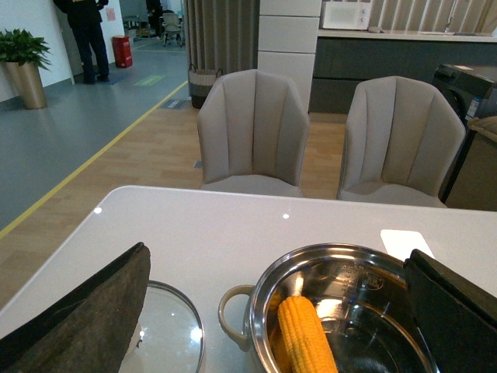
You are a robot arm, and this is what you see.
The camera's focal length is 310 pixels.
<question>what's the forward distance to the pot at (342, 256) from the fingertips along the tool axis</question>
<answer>23.5 centimeters</answer>
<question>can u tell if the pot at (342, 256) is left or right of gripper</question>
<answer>right</answer>
